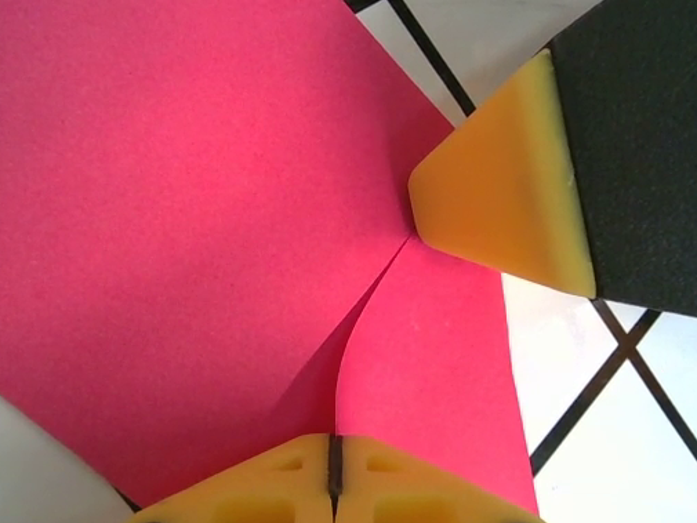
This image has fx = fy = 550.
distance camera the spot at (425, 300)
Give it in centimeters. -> 11.0 centimeters
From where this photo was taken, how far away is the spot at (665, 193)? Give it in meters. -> 0.069 meters
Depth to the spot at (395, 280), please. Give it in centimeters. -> 10.8 centimeters
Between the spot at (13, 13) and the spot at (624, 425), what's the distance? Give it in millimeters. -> 148 millimeters
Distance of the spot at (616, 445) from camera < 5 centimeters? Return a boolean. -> false
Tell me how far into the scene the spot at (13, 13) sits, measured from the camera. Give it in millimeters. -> 87 millimeters
